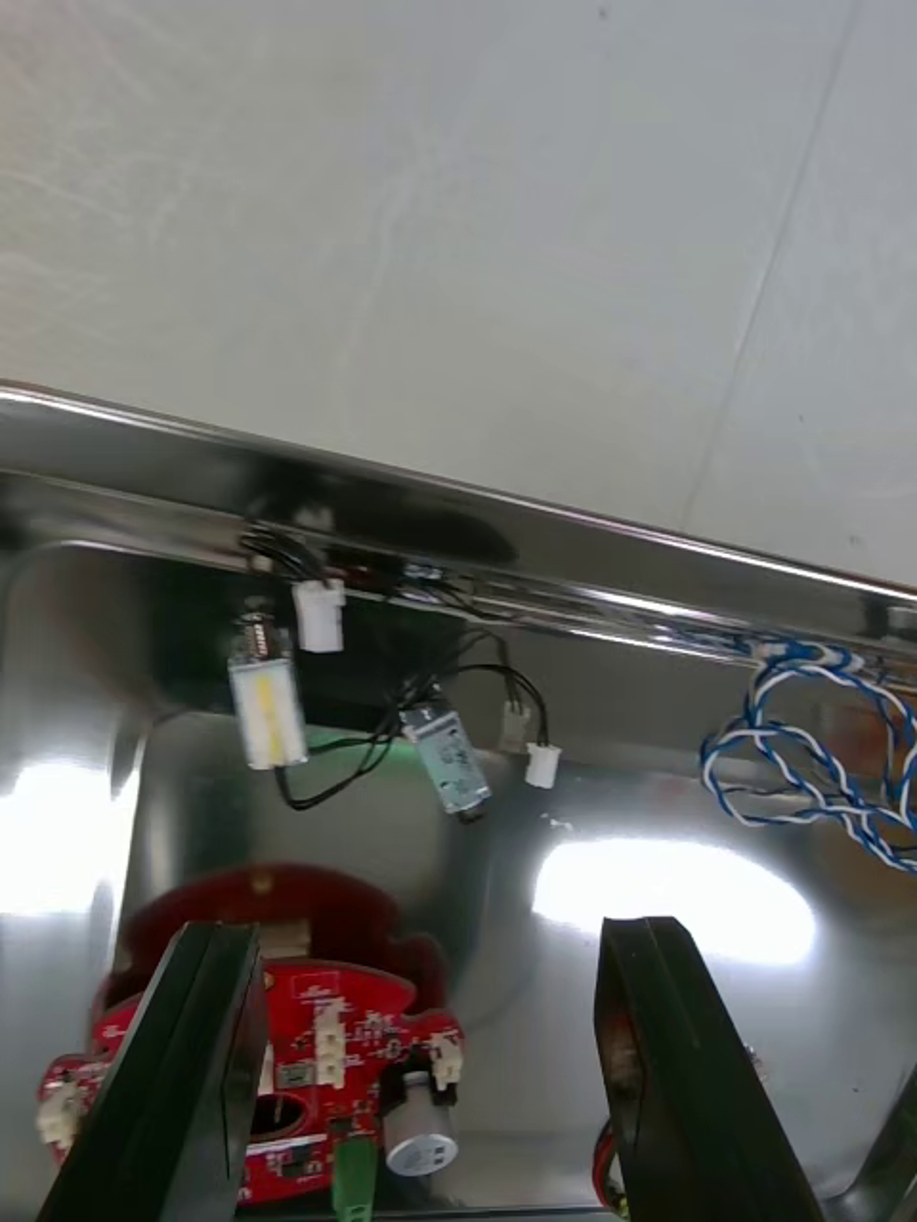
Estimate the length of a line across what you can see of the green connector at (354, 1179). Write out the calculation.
Real span: about 1.0 cm
Edges: (333, 1179), (375, 1179)
Span in the image = 375 - 333 = 42 px
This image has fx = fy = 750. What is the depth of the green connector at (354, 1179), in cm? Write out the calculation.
Depth = focal length * real span / span in the image = 750 * 1.0 / 42 = 17.9 cm
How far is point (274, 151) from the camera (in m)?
0.123
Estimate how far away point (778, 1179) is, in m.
0.063
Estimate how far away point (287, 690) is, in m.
0.139
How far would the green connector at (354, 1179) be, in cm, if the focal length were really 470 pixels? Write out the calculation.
Depth = focal length * real span / span in the image = 470 * 1.0 / 42 = 11.2 cm
